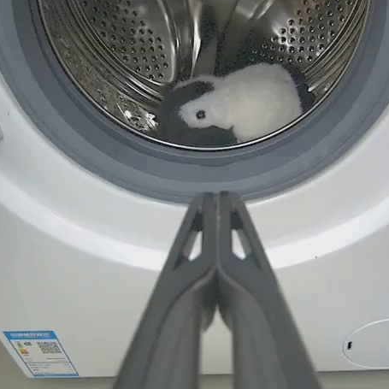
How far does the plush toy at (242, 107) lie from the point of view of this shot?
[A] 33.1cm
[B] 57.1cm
[B]
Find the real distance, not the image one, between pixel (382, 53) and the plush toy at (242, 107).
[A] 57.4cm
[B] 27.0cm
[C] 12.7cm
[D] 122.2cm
[B]
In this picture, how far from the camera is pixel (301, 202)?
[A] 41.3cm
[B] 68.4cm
[A]
